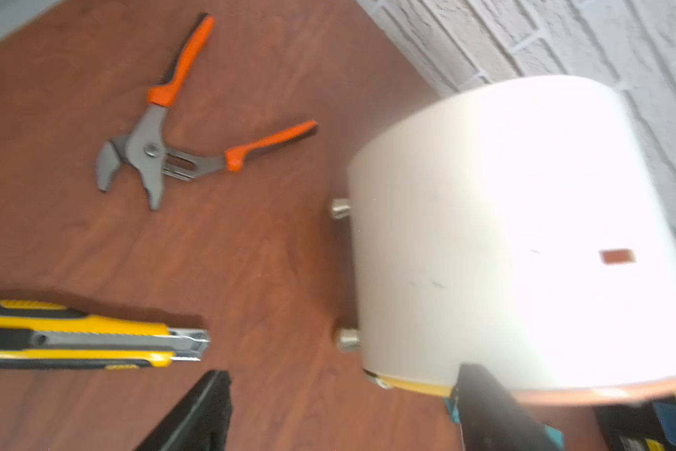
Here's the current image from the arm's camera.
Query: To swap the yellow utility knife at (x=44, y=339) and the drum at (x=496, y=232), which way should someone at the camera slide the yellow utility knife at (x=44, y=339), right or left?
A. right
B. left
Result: A
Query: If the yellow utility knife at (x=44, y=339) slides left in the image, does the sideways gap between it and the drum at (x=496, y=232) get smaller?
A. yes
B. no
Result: B
